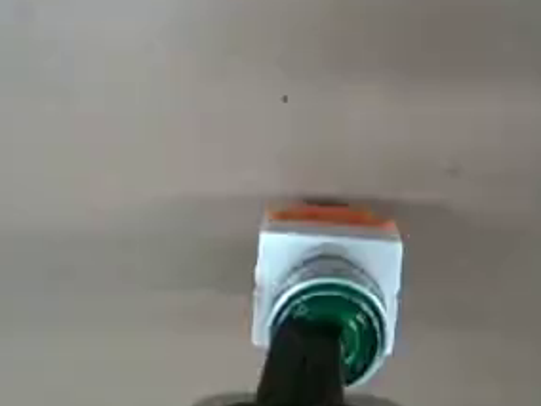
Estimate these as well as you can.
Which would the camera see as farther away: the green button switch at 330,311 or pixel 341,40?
pixel 341,40
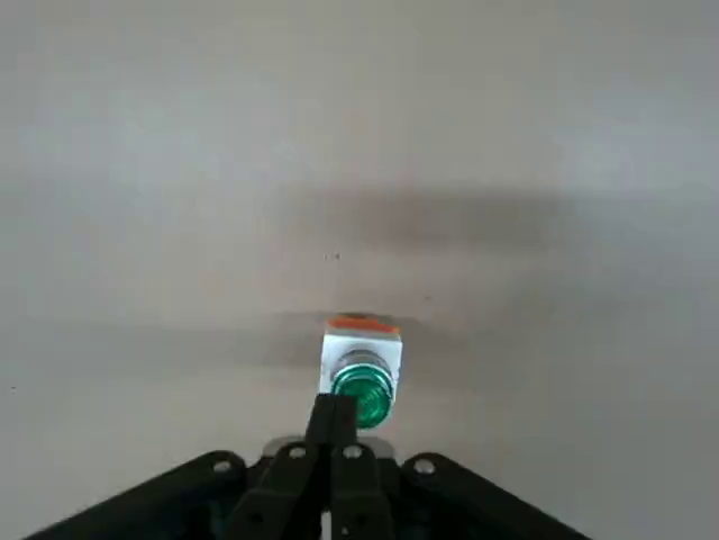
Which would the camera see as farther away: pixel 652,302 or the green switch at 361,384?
pixel 652,302
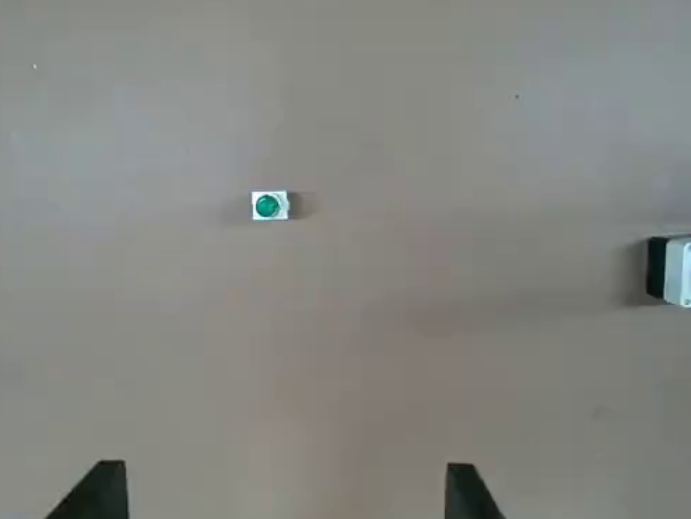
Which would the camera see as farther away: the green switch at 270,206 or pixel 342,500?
pixel 342,500
